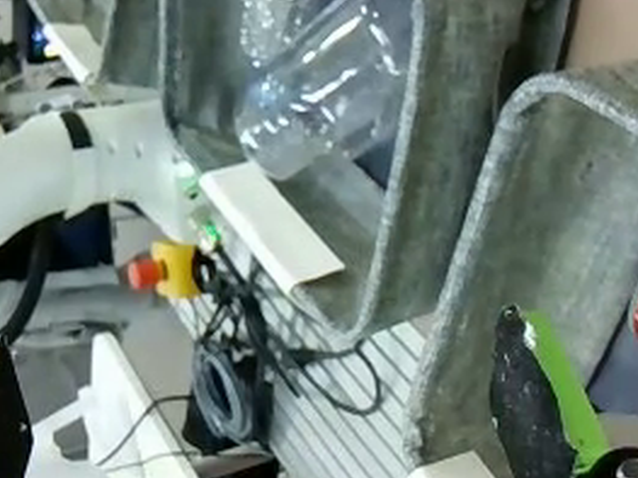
What's nearer the camera in this picture, the point at x=251, y=190 or the point at x=357, y=406? Reply in plain English.
From the camera's viewpoint, the closer of the point at x=251, y=190 and the point at x=357, y=406 is the point at x=251, y=190.
Which lies at a shorter distance from the camera: the point at x=260, y=387 or the point at x=590, y=219? Reply in plain English.
In this photo, of the point at x=260, y=387 and the point at x=590, y=219, the one closer to the camera is the point at x=590, y=219.
For this image, determine the depth of the point at x=253, y=452. Reply in plain English.
The point at x=253, y=452 has a depth from the camera of 108.5 centimeters.
